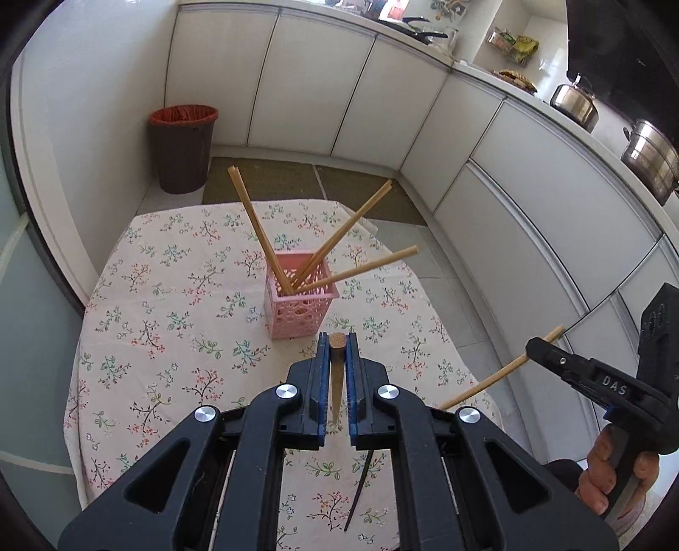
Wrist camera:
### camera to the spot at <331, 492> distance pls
around 23.7 centimeters

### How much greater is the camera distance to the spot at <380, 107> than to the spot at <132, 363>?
around 75.8 centimeters

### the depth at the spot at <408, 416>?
around 6.7 centimeters

